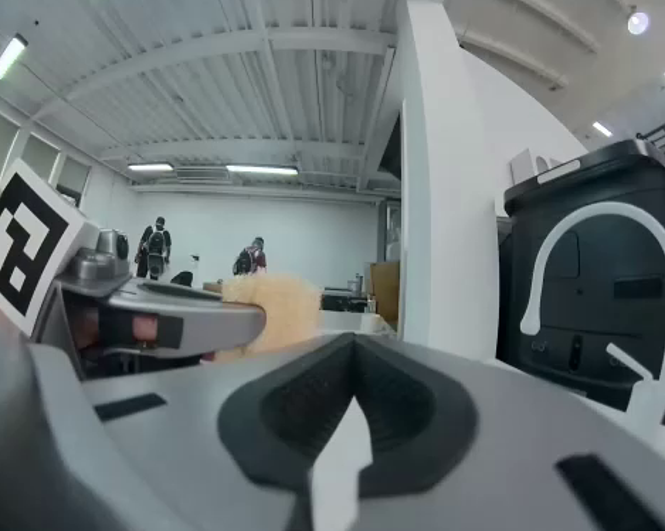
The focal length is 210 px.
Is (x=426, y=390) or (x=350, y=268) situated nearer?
(x=426, y=390)

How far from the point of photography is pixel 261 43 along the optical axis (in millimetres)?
1165

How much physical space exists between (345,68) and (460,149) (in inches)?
70.74

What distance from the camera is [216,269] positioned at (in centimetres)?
410.5

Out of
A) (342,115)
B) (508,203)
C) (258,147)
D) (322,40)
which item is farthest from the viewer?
(258,147)

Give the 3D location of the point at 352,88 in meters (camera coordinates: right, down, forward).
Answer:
(0.165, -1.837, 1.776)

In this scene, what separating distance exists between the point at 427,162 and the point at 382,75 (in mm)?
1485

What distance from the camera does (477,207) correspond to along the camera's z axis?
1.846 feet

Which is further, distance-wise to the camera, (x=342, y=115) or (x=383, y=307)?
(x=342, y=115)

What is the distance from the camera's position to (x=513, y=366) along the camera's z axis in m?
0.52

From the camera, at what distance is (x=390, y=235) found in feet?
7.95

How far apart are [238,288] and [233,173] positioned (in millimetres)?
4424

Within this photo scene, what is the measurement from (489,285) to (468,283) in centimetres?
7.9

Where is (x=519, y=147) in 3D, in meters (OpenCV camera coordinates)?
(1.943, -1.178, 1.525)

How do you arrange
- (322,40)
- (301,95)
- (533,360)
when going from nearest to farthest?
(533,360)
(322,40)
(301,95)

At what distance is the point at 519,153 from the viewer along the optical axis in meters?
1.39

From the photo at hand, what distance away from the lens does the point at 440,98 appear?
1.909 feet

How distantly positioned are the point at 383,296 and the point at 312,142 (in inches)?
98.65

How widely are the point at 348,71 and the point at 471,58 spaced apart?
1823 millimetres

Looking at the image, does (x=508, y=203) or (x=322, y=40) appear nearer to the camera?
(x=508, y=203)

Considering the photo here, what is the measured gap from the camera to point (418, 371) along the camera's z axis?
74 mm

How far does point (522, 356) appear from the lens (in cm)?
49.2

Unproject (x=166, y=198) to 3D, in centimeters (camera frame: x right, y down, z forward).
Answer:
(-387.5, -139.4, 422.8)
